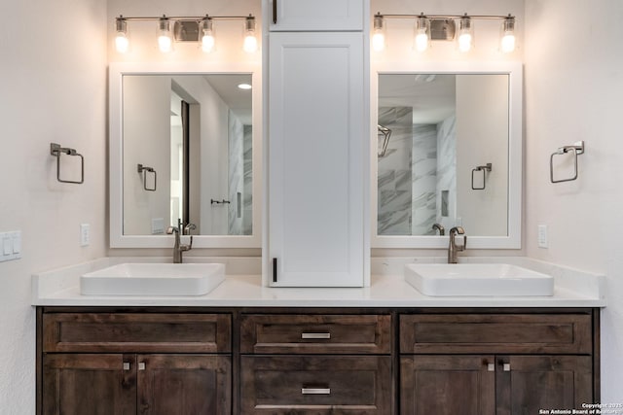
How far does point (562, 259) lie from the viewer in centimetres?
175

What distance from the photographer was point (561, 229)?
1.75 m

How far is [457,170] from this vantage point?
2.08m

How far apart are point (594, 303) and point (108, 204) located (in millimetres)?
2411

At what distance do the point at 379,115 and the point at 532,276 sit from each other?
113 centimetres

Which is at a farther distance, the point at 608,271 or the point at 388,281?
the point at 388,281

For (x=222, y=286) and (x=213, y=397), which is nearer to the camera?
(x=213, y=397)

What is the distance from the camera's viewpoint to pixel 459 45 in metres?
2.04

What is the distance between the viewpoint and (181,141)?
2.13 meters

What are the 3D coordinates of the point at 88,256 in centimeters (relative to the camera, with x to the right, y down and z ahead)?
(-118, 26, 194)

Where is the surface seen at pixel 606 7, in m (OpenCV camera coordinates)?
(1.18, -0.80, 1.47)

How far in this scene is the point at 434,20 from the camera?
206 cm

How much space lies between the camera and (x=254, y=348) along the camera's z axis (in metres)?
1.51

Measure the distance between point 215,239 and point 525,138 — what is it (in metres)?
1.84

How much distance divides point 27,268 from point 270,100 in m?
1.26

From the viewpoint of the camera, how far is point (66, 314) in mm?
1527

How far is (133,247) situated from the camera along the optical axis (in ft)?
6.86

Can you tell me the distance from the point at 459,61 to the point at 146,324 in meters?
2.09

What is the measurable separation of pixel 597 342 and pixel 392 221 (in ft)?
3.38

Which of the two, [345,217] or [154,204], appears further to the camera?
[154,204]

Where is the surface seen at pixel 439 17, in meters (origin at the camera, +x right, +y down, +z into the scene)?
(0.72, -1.07, 2.07)
